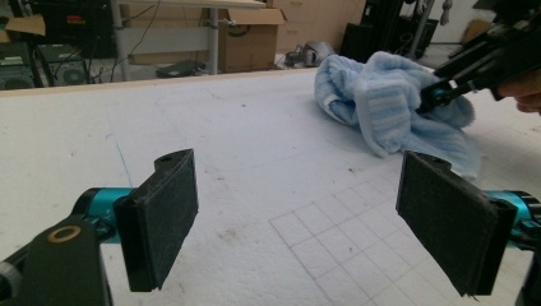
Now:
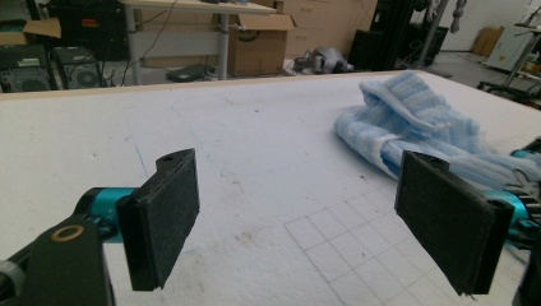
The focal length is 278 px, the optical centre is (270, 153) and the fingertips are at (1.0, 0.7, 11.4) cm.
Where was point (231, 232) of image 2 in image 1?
[214, 230]
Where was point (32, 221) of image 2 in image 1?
[2, 224]
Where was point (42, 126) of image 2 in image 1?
[17, 125]
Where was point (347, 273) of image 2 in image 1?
[334, 269]
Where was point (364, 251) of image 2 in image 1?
[351, 246]
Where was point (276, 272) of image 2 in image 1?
[260, 270]
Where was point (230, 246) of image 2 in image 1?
[213, 245]
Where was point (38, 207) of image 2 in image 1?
[10, 209]
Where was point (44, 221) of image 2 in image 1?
[15, 224]
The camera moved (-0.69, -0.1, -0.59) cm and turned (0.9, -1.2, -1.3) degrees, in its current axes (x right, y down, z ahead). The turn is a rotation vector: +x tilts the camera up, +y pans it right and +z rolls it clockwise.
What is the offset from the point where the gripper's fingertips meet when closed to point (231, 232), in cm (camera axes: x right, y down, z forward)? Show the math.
Same point in image 1: (214, 230)
Lens distortion: small
Without the rotation = (214, 230) rotated by (-0.9, 1.2, 1.3) degrees = (218, 233)
Disparity in x = 218 - 231 = -13 px
Pixels from centre = 218 - 270 = -52 px
Depth = (focal length * move right - pixels from centre * move ahead) / disparity = (278 * (-0.69) - (-52) * (-0.59)) / (-13) = (-191.82 - 30.68) / (-13) = -222.5 / (-13) = 17.1 cm
Right of the camera = (x - centre x) * depth / focal length = (231 - 270) * 17.1 / 278 = -2.4 cm
Down from the camera = (y - centre y) * depth / focal length = (232 - 153) * 17.1 / 278 = 4.9 cm
Offset = (right, down, depth) - fingertips = (-2.4, 4.9, 17.1) - (1.0, 0.7, 11.4) = (-3.4, 4.2, 5.7) cm
Is that point where the fingertips would close? no
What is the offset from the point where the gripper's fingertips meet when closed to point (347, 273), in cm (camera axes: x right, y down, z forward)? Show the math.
Same point in image 1: (334, 269)
Lens distortion: small
Without the rotation = (334, 269) rotated by (-0.9, 1.2, 1.3) degrees = (338, 276)
Disparity in x = 338 - 347 = -9 px, too small to triangulate
Depth by eye ~ 16.4 cm
Right of the camera = (x - centre x) * depth / focal length = (347 - 270) * 16.4 / 278 = 4.5 cm
Down from the camera = (y - centre y) * depth / focal length = (273 - 153) * 16.4 / 278 = 7.1 cm
Offset = (right, down, depth) - fingertips = (4.5, 7.1, 16.4) - (1.0, 0.7, 11.4) = (3.5, 6.4, 5.0) cm
Is that point where the fingertips would close? no
